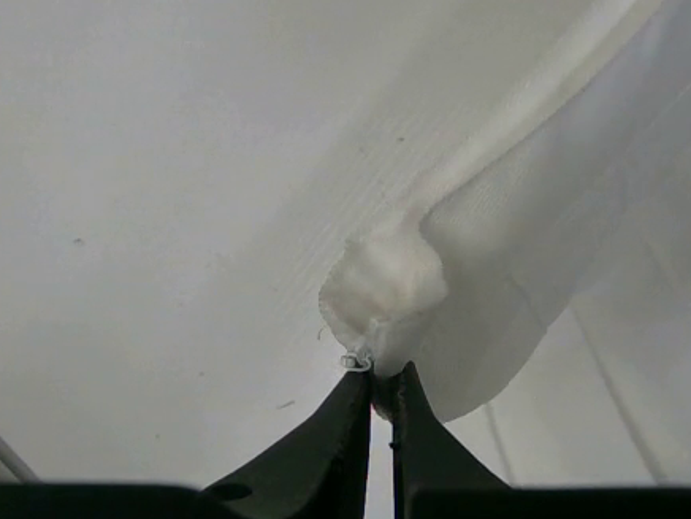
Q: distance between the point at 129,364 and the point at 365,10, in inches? 10.0 inches
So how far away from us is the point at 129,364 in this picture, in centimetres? 40.5 centimetres
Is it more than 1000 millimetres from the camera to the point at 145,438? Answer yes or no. No
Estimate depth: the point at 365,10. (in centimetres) 33.2 centimetres
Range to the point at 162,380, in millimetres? 397 millimetres
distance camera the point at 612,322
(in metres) 0.309 metres
